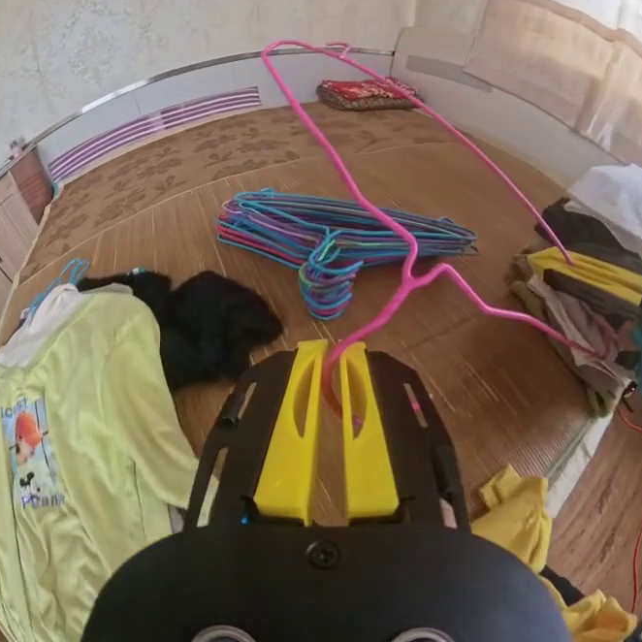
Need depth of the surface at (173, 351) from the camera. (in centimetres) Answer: I'd say 36.6 cm.
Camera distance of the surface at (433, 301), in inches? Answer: Roughly 19.2 in from the viewpoint.
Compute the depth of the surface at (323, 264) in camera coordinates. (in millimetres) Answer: That's 381 mm.
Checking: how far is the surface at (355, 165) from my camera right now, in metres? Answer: 0.867 m or so.
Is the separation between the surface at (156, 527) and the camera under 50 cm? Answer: Yes
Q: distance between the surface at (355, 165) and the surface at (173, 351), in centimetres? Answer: About 83.9 cm.
